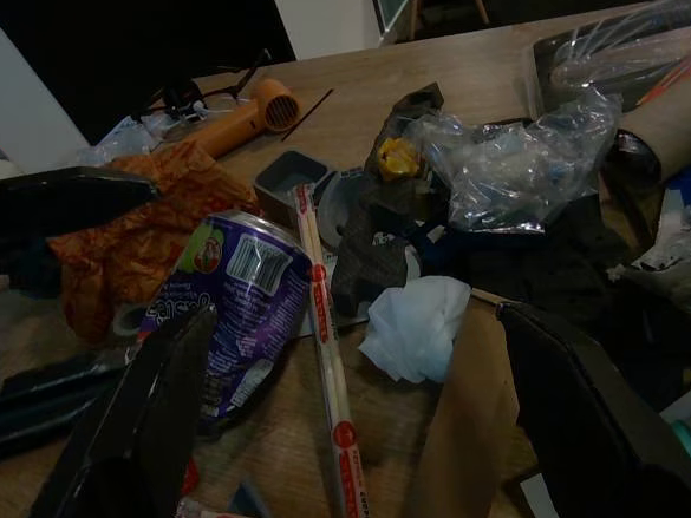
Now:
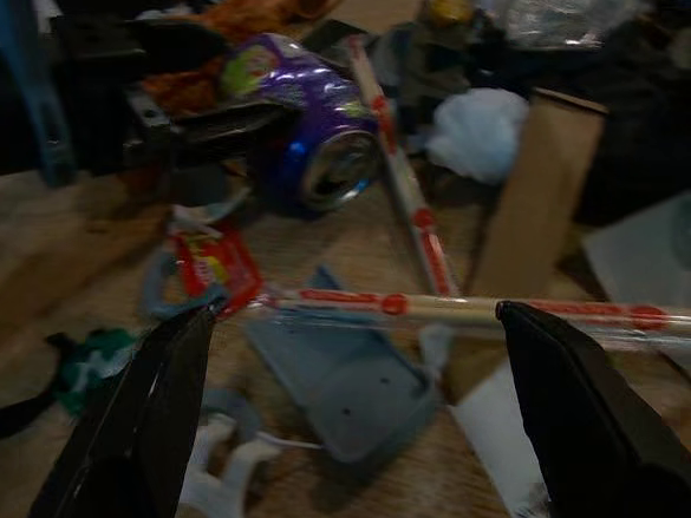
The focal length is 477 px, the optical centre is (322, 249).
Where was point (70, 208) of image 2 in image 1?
[24, 346]
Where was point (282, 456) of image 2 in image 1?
out of view
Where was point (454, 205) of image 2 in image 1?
[396, 394]
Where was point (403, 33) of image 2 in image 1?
[351, 182]
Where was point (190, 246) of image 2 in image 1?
hidden
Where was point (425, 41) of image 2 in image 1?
[371, 200]
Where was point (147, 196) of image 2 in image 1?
[97, 342]
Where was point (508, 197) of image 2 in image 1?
[441, 417]
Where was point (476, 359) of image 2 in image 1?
out of view
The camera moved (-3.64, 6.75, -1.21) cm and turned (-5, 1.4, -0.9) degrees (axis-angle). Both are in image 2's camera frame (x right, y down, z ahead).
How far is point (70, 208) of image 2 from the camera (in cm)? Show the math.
Same point in image 1: (24, 346)
Lens distortion: small
With the camera's turn undone = (24, 346) rotated by (5, -1.4, 0.9) degrees = (11, 300)
Shift in y = 300 - 208 = 92 px
Pixels from centre = 300 - 249 = 51 px
Depth = (focal length * move down - pixels from centre * move ahead) / shift = (477 * 6.75 - 51 * (-1.21)) / 92 = (3219.75 - (-61.71)) / 92 = 3281.46 / 92 = 35.7 cm
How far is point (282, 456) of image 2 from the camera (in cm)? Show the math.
Same point in image 1: out of view, so can't triangulate
Estimated depth: about 17.2 cm
